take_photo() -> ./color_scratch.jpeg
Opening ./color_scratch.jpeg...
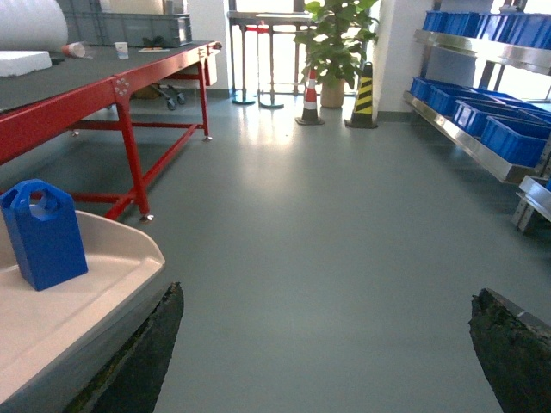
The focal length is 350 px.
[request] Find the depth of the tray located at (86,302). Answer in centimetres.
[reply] 32.5
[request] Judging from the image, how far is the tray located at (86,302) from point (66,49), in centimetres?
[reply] 222.7
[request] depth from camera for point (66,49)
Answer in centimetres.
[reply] 197.8
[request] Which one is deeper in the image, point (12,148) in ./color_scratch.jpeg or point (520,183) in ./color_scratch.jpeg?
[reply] point (520,183) in ./color_scratch.jpeg
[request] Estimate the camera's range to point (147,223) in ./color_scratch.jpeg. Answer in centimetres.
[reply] 193.7
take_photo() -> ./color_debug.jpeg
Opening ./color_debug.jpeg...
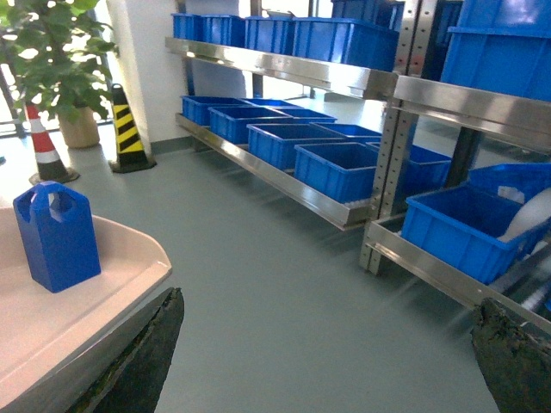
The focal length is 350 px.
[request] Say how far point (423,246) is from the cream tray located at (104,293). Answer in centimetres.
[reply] 114.2
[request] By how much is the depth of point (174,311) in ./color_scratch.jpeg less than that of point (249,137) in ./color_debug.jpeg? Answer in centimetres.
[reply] 192.6
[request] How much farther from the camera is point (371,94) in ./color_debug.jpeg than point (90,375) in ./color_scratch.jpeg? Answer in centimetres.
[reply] 113.4
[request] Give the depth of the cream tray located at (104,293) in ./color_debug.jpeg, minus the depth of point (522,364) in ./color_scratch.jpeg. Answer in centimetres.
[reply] 22.8
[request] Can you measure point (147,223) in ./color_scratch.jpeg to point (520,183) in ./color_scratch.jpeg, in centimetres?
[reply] 203.6
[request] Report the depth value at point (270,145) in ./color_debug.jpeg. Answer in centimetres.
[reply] 187.8
